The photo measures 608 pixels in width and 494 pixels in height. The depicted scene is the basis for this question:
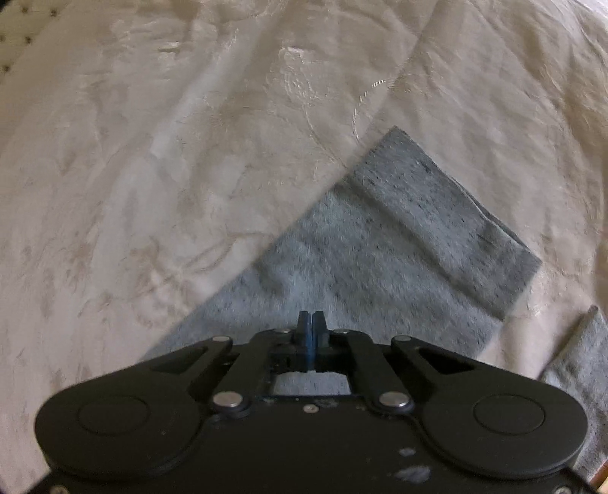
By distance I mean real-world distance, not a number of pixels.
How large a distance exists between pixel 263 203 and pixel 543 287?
18.9 centimetres

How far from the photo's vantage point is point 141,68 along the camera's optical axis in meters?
0.183

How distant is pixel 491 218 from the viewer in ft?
0.478

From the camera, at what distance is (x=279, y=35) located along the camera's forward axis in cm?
17.1

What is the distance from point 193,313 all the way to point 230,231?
5.7 centimetres

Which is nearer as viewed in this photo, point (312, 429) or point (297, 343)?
point (312, 429)

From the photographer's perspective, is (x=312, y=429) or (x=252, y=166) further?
(x=252, y=166)

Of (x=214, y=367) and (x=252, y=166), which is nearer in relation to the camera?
(x=214, y=367)

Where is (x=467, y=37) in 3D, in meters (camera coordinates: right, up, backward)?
(0.117, 0.163, -0.142)

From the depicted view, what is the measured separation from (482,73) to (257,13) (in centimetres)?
18.4

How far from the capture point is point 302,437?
46 millimetres

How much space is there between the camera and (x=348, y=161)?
16.3 centimetres

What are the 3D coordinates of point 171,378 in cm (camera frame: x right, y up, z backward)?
(-3.6, -3.2, -6.1)

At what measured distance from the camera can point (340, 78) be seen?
163mm

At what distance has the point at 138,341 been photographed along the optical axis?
166mm

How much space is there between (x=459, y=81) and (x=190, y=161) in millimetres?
191

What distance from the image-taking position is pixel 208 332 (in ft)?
0.533
